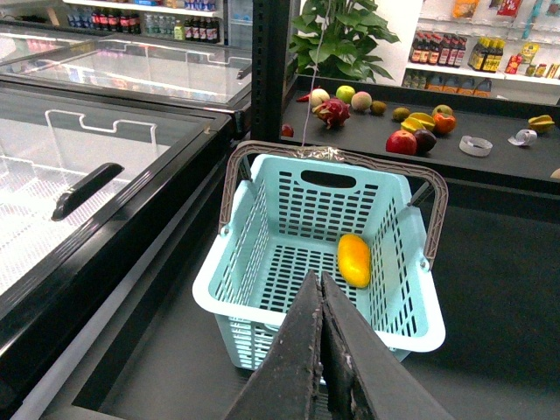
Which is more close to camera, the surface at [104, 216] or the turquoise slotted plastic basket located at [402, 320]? The turquoise slotted plastic basket located at [402, 320].
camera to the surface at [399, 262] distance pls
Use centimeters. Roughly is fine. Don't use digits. Fifty-two centimetres.
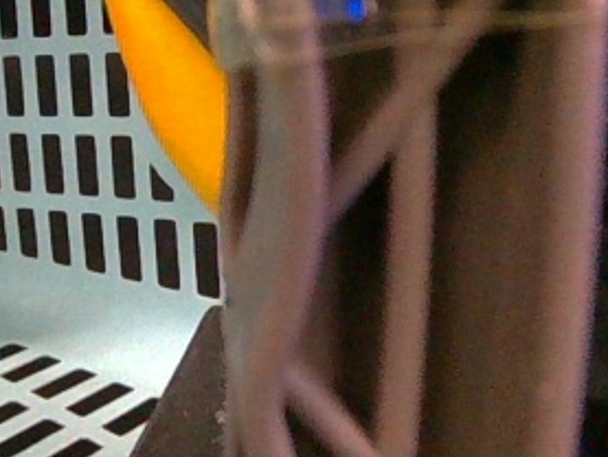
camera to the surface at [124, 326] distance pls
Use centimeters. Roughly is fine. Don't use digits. Thirty centimetres.
